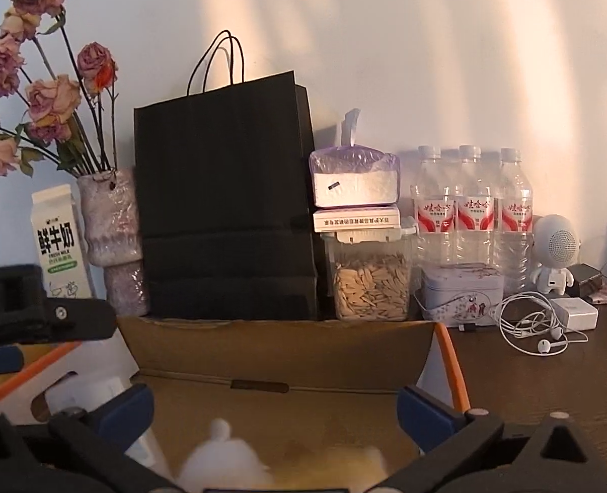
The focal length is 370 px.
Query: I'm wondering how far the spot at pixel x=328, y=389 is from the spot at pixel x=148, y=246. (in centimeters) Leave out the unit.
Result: 35.2
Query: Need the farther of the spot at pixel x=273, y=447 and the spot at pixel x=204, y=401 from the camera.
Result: spot at pixel x=204, y=401
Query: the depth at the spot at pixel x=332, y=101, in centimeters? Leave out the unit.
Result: 54.6
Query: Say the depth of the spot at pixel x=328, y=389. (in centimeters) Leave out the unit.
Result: 32.4
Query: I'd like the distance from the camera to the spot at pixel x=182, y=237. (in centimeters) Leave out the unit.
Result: 51.2
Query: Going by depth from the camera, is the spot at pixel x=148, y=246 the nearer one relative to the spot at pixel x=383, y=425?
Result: Nope.
